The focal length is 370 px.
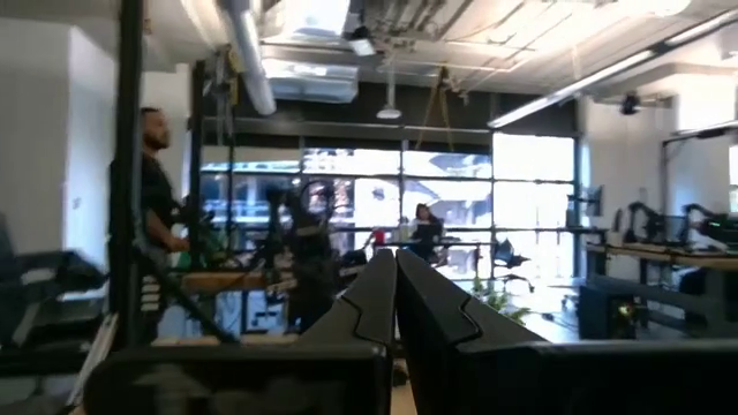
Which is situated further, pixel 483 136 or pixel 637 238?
pixel 483 136

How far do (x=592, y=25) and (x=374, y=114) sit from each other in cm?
240.1

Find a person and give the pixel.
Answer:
(150, 219)

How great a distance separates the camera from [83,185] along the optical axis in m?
3.255

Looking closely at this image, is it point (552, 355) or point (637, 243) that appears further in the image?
point (637, 243)

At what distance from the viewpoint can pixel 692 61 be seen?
3.914 meters

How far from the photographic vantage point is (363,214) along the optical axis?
447.0cm

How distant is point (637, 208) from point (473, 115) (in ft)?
6.883

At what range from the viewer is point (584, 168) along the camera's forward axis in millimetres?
4622

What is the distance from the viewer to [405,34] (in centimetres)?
369.9

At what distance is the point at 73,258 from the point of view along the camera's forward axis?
80.3cm

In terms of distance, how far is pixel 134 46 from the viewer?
2.391 ft

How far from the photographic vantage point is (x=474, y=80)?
4.547 m

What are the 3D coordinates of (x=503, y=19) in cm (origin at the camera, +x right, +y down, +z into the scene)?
(127.6, -175.3, 350.0)

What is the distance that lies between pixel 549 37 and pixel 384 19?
169.7 centimetres

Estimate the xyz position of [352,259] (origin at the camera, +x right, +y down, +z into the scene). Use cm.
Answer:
(-2.6, 9.3, 65.3)

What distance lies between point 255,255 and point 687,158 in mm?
4855

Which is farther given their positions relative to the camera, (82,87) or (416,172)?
(416,172)
